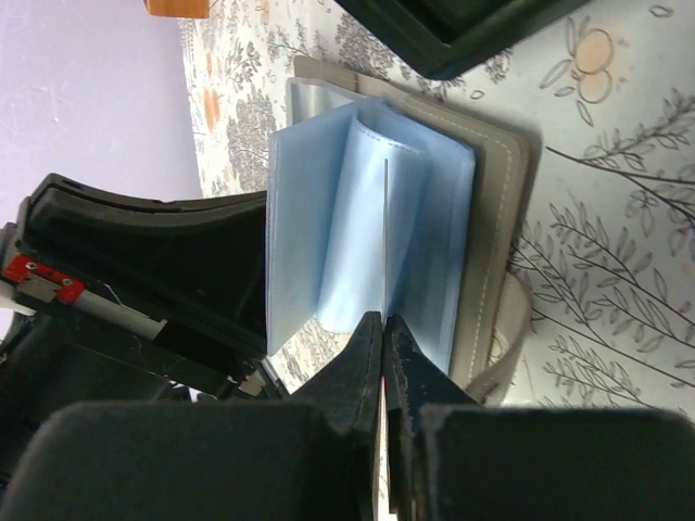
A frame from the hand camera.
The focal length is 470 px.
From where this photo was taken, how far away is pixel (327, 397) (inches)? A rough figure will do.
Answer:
3 in.
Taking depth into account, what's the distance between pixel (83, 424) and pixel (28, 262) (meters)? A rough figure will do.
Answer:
0.13 m.
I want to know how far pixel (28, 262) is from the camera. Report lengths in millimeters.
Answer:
145 mm.
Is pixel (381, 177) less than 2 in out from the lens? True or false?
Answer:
False.
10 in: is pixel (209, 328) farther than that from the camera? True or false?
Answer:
False.
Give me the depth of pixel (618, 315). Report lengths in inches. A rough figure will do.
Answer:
4 in.
